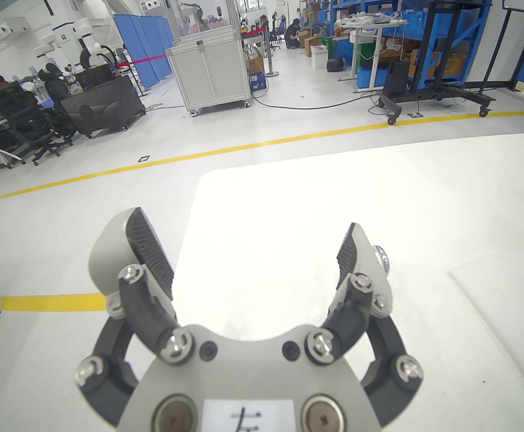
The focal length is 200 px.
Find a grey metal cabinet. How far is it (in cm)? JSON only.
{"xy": [210, 76], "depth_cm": 256.3}
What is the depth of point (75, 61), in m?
2.645
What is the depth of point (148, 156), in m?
2.215
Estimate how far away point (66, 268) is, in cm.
125.6
